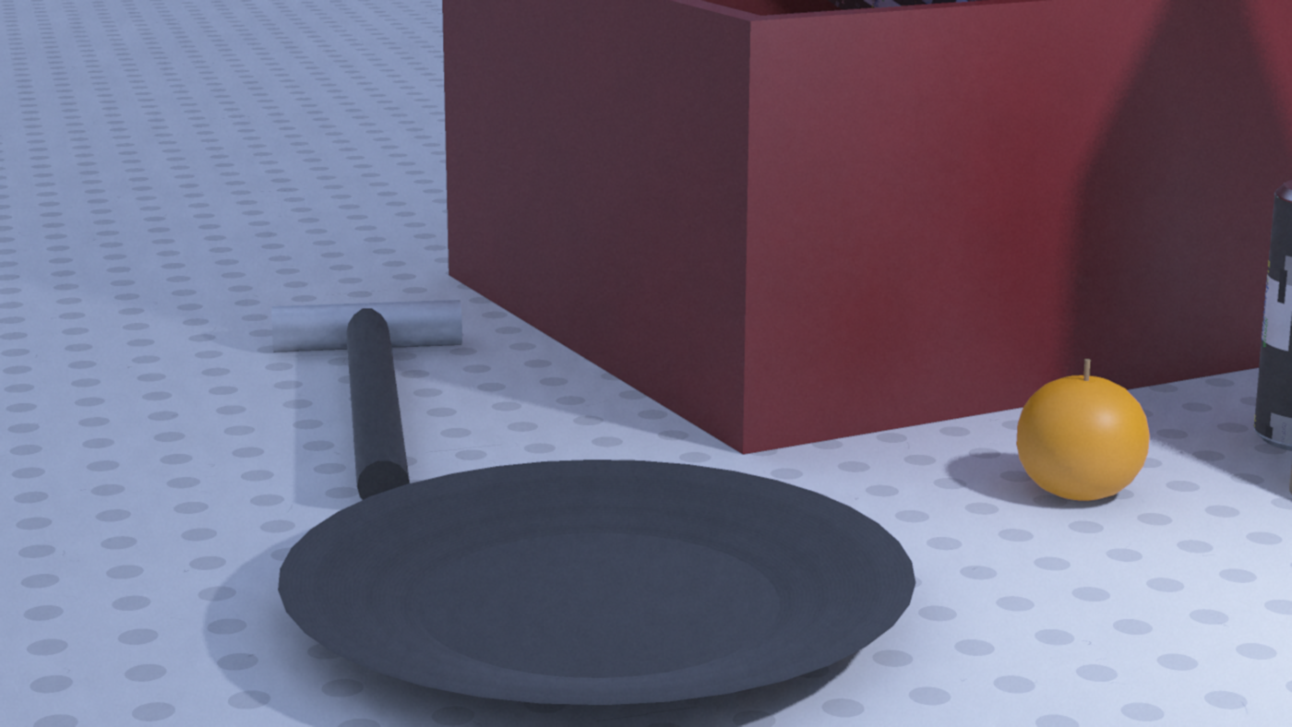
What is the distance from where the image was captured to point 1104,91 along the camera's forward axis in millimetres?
1150

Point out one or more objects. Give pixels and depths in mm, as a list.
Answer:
- hammer (371,369): 1159 mm

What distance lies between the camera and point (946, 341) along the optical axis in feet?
3.76

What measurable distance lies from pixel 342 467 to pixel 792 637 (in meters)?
0.31

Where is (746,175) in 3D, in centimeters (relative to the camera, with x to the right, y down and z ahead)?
(4.9, -9.2, 106.6)

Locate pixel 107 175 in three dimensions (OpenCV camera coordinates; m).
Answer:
(-0.431, -0.150, 1.743)

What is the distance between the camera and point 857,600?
2.933ft

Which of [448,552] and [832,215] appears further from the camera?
[832,215]

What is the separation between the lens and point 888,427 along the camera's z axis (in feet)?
3.75

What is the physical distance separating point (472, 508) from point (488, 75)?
422 mm

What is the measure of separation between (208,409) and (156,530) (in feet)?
0.59

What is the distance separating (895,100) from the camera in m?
1.09

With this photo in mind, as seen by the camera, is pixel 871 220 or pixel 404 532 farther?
pixel 871 220

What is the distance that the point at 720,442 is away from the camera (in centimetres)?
112.5

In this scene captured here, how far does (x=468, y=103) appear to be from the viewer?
1377 mm

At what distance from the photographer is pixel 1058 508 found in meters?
1.03

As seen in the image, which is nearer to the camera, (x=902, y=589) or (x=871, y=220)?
(x=902, y=589)

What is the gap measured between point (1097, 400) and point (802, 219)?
0.17 meters
